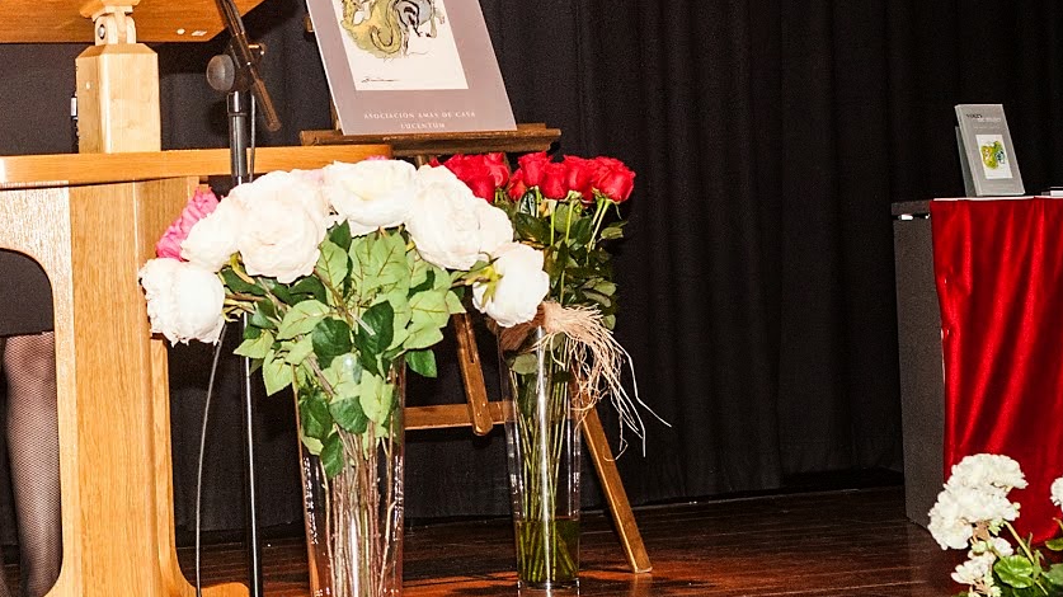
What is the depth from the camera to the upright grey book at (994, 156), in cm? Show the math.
Opposite edges: (981, 104), (995, 196)
Physical size across the view: about 22.8 cm
Apparent size = sqrt((995 - 981)^2 + (196 - 104)^2) = 93 px
Focal length: about 1920 px
Distance from the camera = focal length * physical size / apparent size = 1920 * 22.8 / 93 = 470.7 cm
